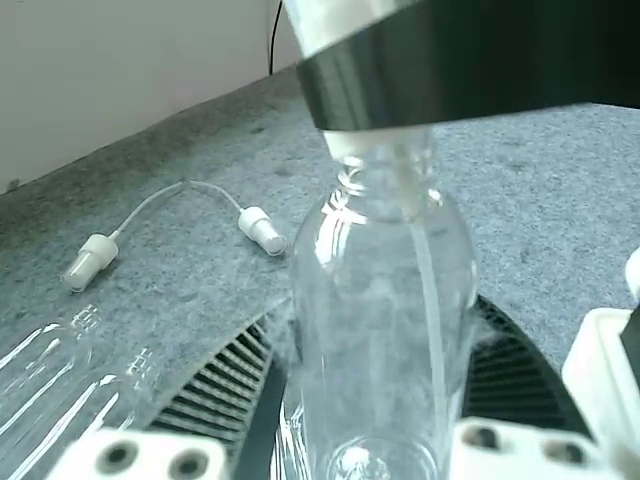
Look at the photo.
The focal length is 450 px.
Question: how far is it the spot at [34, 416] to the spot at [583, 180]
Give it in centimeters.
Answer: 43.8

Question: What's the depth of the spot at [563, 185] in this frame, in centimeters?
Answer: 39.3

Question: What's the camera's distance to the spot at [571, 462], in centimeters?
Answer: 7.1

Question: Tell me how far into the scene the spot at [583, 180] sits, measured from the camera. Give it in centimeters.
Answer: 39.7

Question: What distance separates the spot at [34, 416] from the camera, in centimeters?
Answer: 23.6

